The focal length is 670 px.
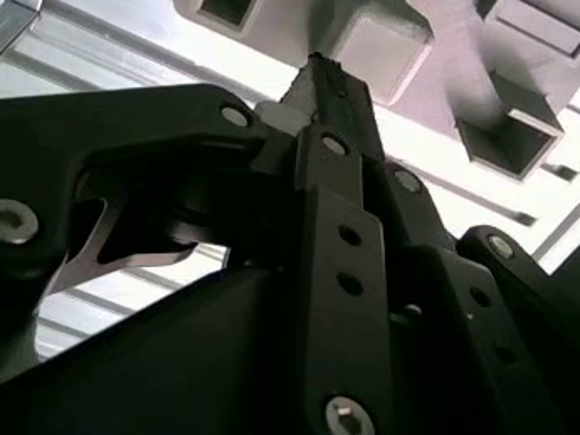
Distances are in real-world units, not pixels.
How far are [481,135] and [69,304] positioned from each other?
1.007ft

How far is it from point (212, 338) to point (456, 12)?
29.8cm

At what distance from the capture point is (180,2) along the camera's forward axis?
33.7 centimetres

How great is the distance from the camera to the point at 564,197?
1.357 feet

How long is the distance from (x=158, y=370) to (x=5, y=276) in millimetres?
19

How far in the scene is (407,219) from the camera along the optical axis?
0.377 ft

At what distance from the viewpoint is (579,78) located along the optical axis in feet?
1.166

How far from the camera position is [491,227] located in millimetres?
127

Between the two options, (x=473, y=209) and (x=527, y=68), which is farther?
(x=473, y=209)

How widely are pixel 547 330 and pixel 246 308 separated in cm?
5.2

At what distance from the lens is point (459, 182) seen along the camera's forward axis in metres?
0.409

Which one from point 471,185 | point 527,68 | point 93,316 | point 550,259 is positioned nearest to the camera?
point 527,68

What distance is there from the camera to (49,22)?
0.350m

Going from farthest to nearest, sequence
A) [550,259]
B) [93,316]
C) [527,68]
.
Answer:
[93,316], [550,259], [527,68]

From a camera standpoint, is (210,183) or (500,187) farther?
(500,187)

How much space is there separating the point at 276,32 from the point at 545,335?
268mm

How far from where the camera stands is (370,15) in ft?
0.636

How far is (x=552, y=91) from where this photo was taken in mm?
361

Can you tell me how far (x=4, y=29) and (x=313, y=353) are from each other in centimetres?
29.6

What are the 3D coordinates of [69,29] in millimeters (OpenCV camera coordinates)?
(-120, -103, 352)

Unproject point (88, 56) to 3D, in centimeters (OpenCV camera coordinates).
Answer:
(-11.3, -9.0, 36.2)

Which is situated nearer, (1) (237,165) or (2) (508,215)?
(1) (237,165)

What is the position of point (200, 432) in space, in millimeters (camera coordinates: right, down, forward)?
(-9, 21, 67)
